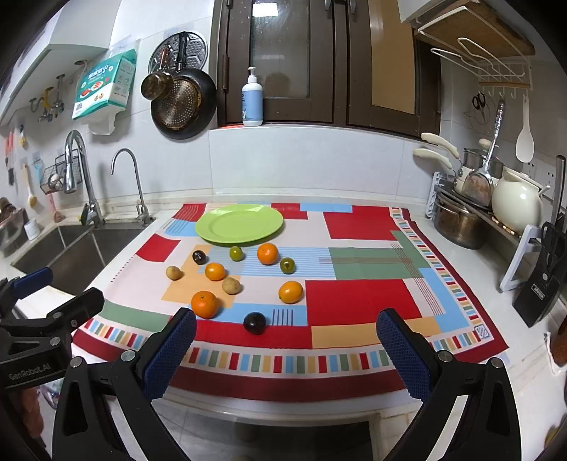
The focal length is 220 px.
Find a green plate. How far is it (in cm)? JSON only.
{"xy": [239, 224], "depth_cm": 54.4}
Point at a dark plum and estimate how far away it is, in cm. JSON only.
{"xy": [254, 323], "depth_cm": 26.2}
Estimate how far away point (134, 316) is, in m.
0.272
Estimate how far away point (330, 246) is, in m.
0.464
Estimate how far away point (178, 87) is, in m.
0.432
